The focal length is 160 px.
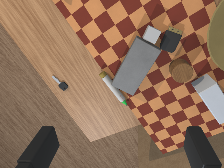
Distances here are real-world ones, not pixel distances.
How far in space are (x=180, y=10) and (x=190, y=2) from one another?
0.066ft

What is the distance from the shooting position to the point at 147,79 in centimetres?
35.3

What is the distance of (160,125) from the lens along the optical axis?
15.85 inches

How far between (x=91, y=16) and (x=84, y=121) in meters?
0.259

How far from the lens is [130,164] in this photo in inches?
61.98

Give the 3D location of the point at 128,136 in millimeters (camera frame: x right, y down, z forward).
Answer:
(147, 474, 1430)

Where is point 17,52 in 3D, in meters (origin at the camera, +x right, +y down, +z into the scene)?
(-0.686, -0.232, 1.220)

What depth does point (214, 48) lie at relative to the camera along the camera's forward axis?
290 millimetres

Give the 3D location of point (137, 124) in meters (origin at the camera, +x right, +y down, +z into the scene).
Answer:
(0.066, 0.105, 0.412)

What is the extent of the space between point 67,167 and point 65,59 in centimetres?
168.2

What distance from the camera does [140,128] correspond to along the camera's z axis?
967mm

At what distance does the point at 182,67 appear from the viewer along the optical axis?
0.973ft

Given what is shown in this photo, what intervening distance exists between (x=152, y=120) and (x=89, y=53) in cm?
22.3

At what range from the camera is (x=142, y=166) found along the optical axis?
2.387 ft

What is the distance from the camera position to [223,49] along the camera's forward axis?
29.8 cm

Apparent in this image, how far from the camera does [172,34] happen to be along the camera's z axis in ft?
0.978
